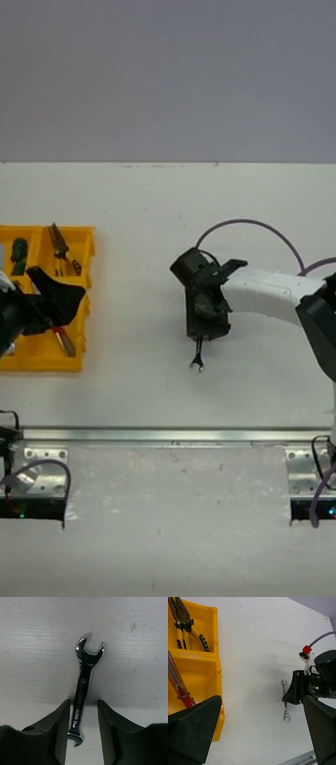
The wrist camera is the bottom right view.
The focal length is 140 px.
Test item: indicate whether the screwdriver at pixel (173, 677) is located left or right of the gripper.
left

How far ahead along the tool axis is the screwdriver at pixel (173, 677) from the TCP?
8.4 centimeters

